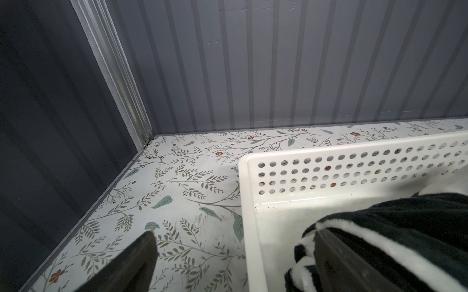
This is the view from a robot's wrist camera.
[request] How far is the white basket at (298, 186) from the end of the gripper fingers?
[reply] Looks like 5.9 inches.
